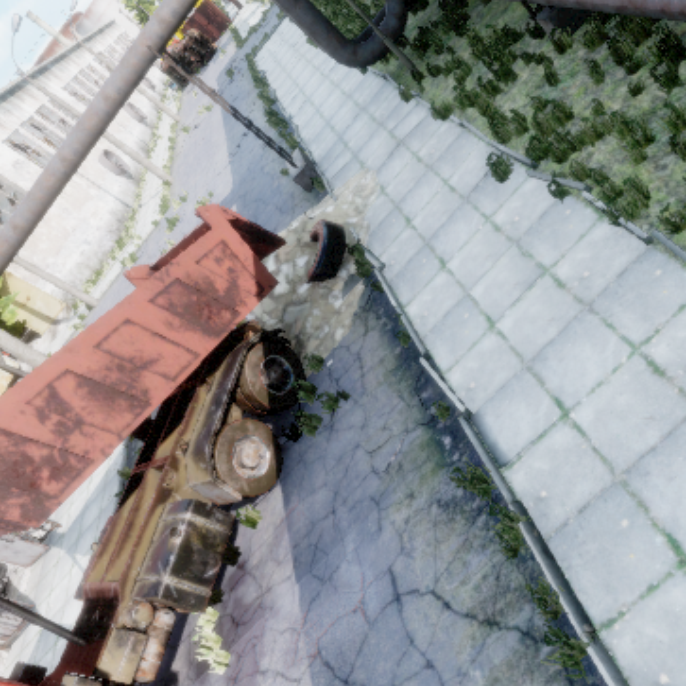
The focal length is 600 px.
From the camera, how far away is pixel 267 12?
44103 mm

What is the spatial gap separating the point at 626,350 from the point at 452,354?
2665 mm

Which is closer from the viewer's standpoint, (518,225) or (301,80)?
(518,225)

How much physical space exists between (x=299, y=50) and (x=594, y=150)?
2342 cm

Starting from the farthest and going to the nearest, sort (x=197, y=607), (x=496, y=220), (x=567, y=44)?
1. (x=567, y=44)
2. (x=496, y=220)
3. (x=197, y=607)

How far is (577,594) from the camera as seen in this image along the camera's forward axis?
17.6 feet

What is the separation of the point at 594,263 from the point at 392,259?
4586 millimetres

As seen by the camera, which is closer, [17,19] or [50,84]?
[17,19]

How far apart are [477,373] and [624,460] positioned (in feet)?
8.33

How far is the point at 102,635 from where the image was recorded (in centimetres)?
864

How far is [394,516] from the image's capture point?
25.4ft

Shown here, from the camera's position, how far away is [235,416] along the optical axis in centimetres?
1075

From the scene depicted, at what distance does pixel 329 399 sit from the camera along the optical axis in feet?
32.9

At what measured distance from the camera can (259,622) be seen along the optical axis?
28.7 feet

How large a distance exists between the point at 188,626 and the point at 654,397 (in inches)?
325

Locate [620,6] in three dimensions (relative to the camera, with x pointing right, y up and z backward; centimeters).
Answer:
(372, 448, -780)

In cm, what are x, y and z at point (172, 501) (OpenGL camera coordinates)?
(-262, -248, -966)

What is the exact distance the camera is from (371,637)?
7008mm

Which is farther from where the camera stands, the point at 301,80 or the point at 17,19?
the point at 17,19

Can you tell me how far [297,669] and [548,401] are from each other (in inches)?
182

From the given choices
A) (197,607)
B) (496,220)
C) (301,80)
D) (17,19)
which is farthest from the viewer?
(17,19)

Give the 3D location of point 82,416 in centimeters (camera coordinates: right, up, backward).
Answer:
(-344, -98, -836)

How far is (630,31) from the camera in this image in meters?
8.64
